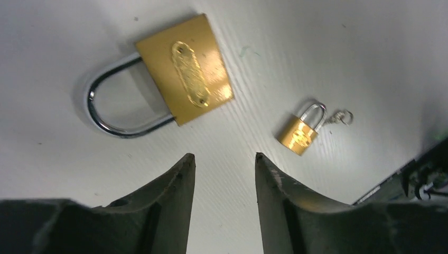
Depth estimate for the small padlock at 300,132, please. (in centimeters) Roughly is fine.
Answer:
23
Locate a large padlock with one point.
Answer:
185,74
